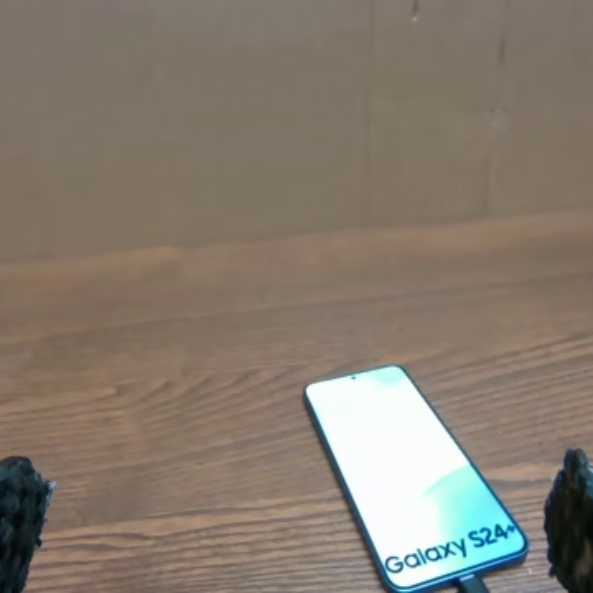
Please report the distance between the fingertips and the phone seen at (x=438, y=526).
The phone seen at (x=438, y=526) is located 8.2 inches from the end effector's fingertips.
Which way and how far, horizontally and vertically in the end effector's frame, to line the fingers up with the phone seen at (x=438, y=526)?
To line the gripper up with the phone seen at (x=438, y=526) in its own frame, it should move 2.8 inches to the right and 6.0 inches down.
